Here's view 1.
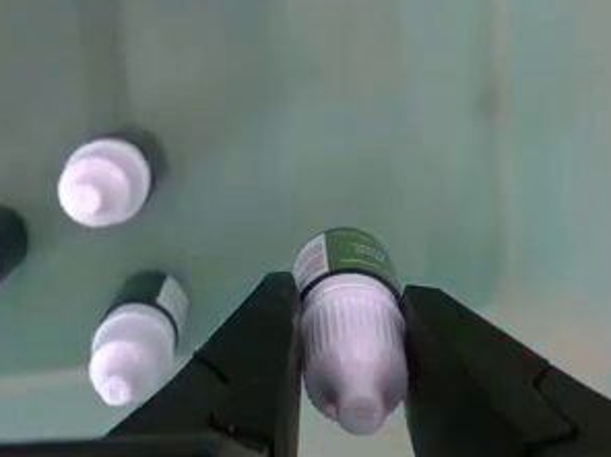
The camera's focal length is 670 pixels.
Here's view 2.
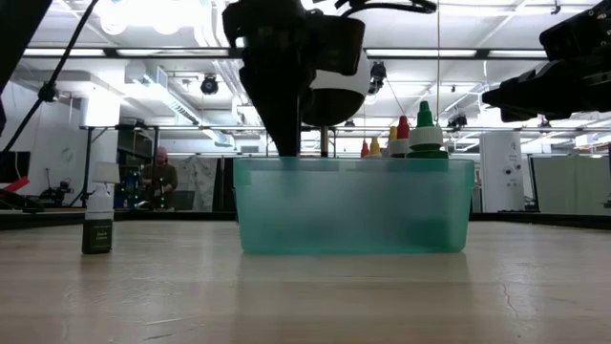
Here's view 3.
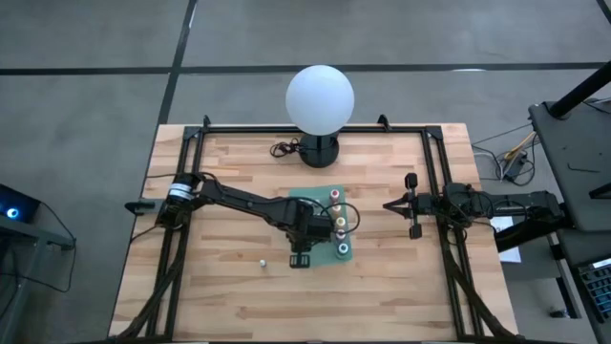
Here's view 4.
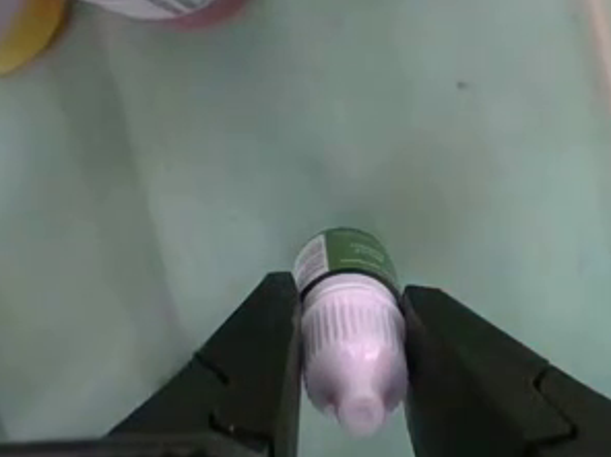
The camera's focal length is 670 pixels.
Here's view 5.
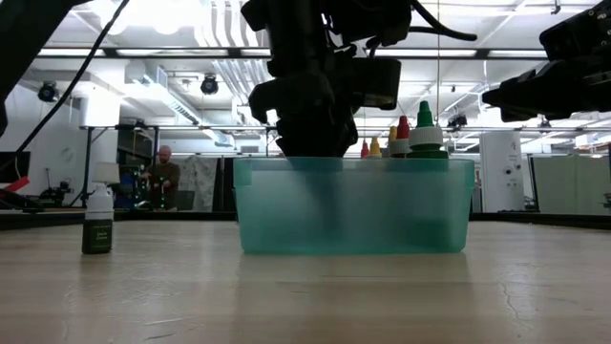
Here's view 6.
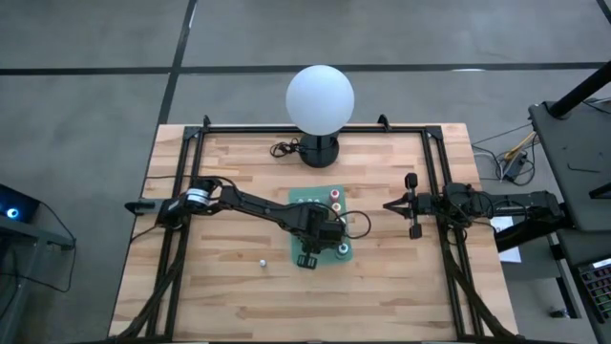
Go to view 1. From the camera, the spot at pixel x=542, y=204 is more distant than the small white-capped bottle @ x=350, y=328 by 3.4 in.
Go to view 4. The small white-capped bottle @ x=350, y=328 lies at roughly 3.7 in from the camera.
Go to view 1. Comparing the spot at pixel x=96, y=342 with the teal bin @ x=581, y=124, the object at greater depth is the teal bin @ x=581, y=124.
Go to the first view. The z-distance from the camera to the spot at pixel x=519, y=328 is 7.5 in.
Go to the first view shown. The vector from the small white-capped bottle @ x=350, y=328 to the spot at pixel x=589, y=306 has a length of 4.7 in.
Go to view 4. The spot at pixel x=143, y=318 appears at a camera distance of 5.5 in.
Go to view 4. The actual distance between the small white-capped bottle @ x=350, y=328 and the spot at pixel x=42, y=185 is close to 3.0 in.
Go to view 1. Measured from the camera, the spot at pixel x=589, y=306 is 7.5 in away.
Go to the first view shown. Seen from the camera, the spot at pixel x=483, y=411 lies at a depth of 2.9 in.
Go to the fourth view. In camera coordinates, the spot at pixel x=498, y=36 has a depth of 5.0 in.
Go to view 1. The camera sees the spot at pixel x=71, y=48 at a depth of 6.4 in.
